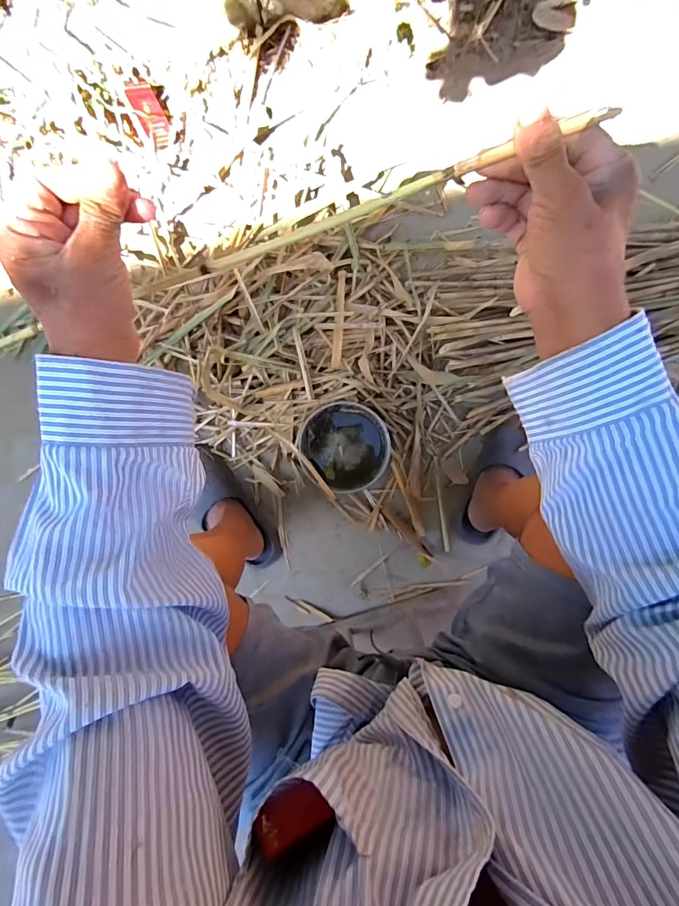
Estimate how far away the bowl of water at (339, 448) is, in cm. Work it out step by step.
Opposite edges: (298, 446), (391, 446)
Actual span ≈ 17.1 cm
Span in the image = 391 - 298 = 93 px
Focal length ≈ 410 px
Depth = focal length · actual span / span in the image = 410 · 17.1 / 93 = 75.4 cm
